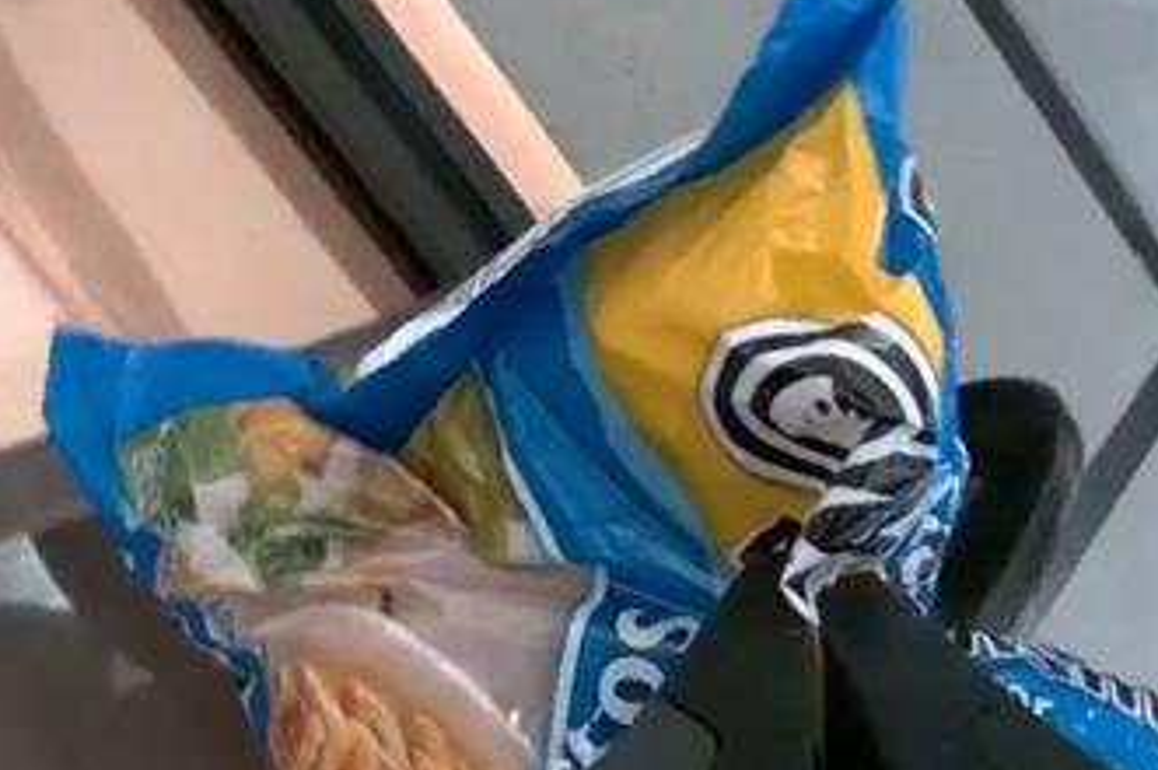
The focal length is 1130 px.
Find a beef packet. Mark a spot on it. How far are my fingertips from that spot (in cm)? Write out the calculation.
Where the fingertips would meet: at (786, 603), depth ≈ 10.9 cm
Beef packet: at (439, 530), depth ≈ 12.9 cm
Ahead = object depth - fingertip depth = 12.9 - 10.9 = 2.0 cm
Right of the fingertips ≈ -3.8 cm
Down from the fingertips ≈ -0.5 cm
Total distance = sqrt(ahead^2 + right^2 + down^2) = sqrt(2.0^2 + (-3.8)^2 + (-0.5)^2) = 4.3 cm
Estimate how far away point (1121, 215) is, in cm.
160.4
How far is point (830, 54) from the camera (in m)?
0.11
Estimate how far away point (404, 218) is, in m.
0.21
